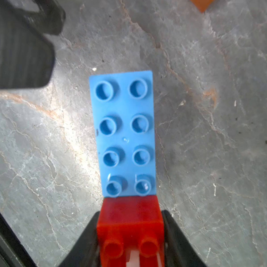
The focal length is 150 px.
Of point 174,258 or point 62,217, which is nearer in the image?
point 174,258

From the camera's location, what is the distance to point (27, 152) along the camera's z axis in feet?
0.531

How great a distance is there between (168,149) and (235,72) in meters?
0.095

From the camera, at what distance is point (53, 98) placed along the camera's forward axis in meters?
0.150

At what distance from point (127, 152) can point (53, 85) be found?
0.114 m

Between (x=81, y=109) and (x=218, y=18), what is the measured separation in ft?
0.493

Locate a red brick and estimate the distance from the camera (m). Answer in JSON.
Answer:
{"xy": [129, 217], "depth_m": 0.074}

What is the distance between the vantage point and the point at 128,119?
0.077 metres

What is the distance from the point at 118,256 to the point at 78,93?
13.0cm

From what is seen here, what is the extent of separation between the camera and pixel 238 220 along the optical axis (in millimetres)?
183

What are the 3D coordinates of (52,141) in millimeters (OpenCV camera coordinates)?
(-88, 8, 159)

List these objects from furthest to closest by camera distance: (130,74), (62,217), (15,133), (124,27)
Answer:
(62,217) → (15,133) → (124,27) → (130,74)

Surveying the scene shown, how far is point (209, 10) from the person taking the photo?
134 mm

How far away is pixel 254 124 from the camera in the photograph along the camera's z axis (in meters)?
0.157

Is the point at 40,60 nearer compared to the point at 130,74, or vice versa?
the point at 40,60

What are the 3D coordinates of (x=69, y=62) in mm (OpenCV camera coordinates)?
(-61, -64, 142)

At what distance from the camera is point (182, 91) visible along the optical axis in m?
0.149

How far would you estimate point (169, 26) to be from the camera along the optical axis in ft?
0.447
